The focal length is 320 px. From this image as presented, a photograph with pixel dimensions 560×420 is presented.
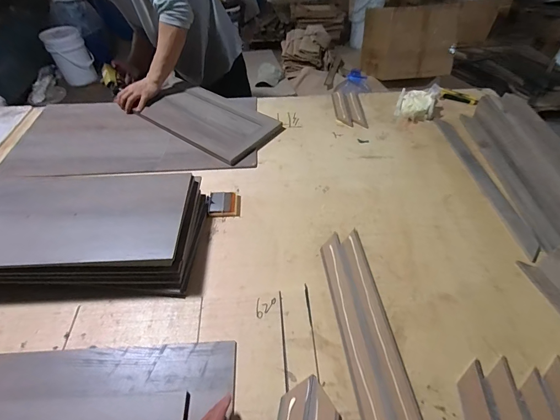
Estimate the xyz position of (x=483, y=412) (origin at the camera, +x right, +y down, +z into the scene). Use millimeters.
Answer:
(306, 306, 479)

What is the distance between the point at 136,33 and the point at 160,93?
353 mm

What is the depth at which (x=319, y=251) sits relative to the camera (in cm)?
67.8

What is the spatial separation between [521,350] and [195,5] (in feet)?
4.450

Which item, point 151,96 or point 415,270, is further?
point 151,96

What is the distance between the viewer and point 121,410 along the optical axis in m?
0.486

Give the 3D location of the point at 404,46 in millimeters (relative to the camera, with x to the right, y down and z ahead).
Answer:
(718, -945, 1836)

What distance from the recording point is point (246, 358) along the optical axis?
54.5cm

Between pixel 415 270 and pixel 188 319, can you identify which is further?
pixel 415 270

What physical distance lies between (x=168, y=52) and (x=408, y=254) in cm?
93.9

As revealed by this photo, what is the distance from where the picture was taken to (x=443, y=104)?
105.3 centimetres

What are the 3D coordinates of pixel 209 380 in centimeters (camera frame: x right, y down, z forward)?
(-11.6, 28.0, 52.2)

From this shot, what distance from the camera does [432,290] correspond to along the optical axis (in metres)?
0.621

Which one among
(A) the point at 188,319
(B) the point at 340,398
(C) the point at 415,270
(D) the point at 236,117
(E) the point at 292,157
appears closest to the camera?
(B) the point at 340,398

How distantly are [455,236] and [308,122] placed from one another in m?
0.544

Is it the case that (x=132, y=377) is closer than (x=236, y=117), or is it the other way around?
(x=132, y=377)

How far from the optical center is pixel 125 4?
3.638ft

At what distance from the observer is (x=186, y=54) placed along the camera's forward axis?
4.043 ft

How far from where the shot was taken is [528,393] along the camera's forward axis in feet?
1.620

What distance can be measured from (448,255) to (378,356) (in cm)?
27.7

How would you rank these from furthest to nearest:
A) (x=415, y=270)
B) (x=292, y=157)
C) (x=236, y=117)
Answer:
(x=236, y=117) → (x=292, y=157) → (x=415, y=270)

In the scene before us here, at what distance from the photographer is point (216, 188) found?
31.06 inches

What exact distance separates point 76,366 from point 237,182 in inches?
19.67
